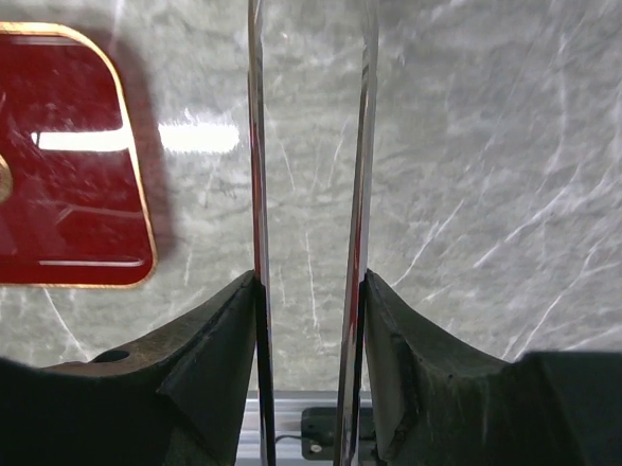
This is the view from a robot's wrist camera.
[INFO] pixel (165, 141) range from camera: 263 millimeters
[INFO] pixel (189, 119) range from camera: 255 millimeters
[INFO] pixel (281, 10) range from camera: 224 millimeters
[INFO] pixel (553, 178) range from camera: 269 millimeters
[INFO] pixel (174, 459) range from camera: 72 millimeters
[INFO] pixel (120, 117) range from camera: 255 millimeters
